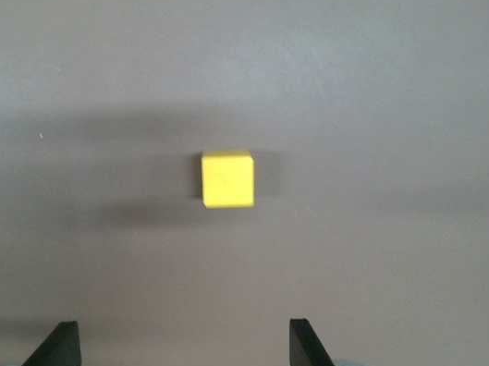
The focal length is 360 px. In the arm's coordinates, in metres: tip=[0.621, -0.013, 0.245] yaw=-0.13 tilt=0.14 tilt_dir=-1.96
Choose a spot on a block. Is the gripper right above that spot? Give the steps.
Block: at (227, 179)
Going straight down, the gripper lands at: (203, 204)
Gap right in the image ~ 0.026 m
Gap up in the image ~ 0.026 m
Image right, in the arm's axes = (cos(yaw), sin(yaw)) = (cos(-0.13), sin(-0.13)) = (0.992, -0.130)
Image up, in the arm's axes = (-sin(yaw), cos(yaw)) = (0.130, 0.992)
Move = gap right * image right + gap up * image up = 0.026 * (0.992, -0.130) + 0.026 * (0.130, 0.992) = (0.029, 0.022) m
Target = tip + move = (0.621, -0.013) + (0.029, 0.022) = (0.650, 0.009) m
Length of the move = sqrt(0.029**2 + 0.022**2) = 0.036 m
Lined up (within 0.02 m)? 0.036 >= 0.02, so no
